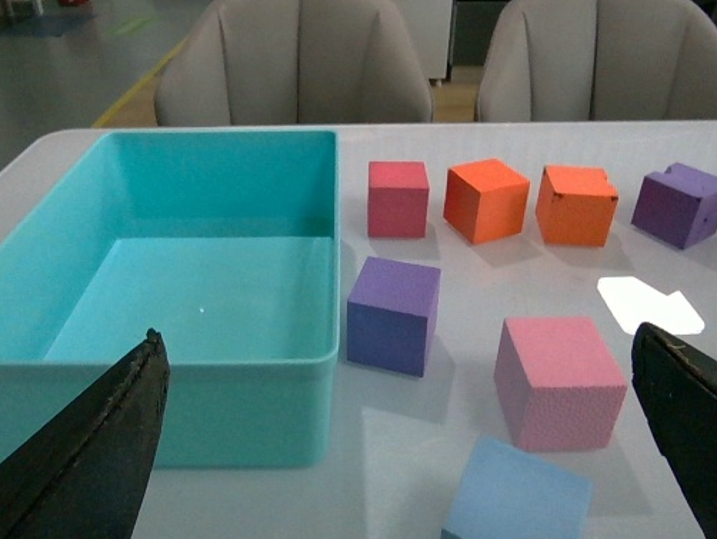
Is the pink foam cube at 559,381 sitting left or right of the fingertips?
1. left
2. right
2.
Relative to the TCP, is the blue block at 514,498 off to the right?
1. No
2. Yes
2.
Would the gripper still be short of the blue block at 514,498 after advancing 180mm in the direction it points?
1. Yes
2. No
2.
Q: Based on the wrist camera image, which vertical direction must the end effector shift to point directly at the pink foam cube at 559,381?
1. up
2. down
2.
how far forward must the claw go to be level with the pink foam cube at 559,381
1. 163mm
2. 290mm
1.
